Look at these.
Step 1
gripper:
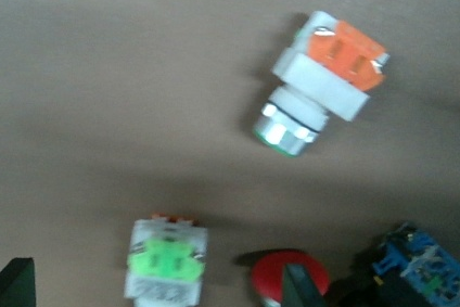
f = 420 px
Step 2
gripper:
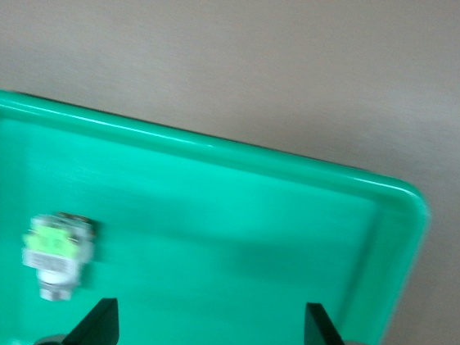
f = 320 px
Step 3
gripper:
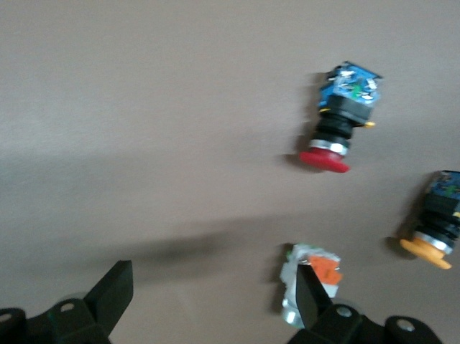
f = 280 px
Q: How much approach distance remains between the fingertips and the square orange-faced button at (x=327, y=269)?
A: That'd be 5.2 cm.
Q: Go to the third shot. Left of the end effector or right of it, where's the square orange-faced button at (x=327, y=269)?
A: Right, no doubt.
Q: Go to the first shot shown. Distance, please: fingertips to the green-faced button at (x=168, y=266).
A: Approximately 4.2 cm.
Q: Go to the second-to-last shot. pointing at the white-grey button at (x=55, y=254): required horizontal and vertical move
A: Translate 11.5 cm left and 1.8 cm up.
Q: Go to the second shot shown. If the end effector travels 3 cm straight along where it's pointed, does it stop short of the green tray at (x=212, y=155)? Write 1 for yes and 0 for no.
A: 1
